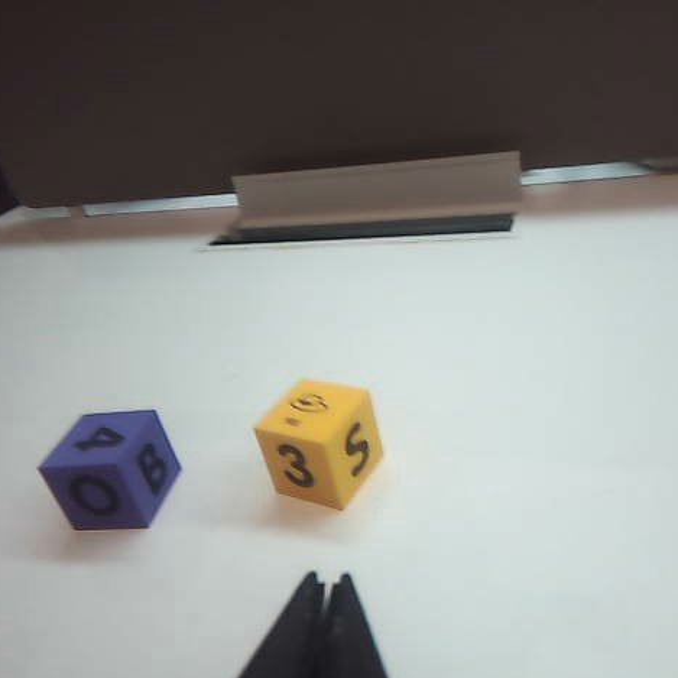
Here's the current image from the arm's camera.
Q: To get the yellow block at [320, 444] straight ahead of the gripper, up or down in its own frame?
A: down
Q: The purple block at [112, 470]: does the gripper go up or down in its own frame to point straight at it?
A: down
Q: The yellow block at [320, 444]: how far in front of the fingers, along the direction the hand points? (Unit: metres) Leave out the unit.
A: 0.21
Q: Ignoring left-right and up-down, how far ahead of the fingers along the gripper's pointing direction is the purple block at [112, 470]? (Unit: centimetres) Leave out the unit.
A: 21
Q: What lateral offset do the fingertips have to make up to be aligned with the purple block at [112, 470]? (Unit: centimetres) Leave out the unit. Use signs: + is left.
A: 15
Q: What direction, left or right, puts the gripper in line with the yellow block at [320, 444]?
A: left
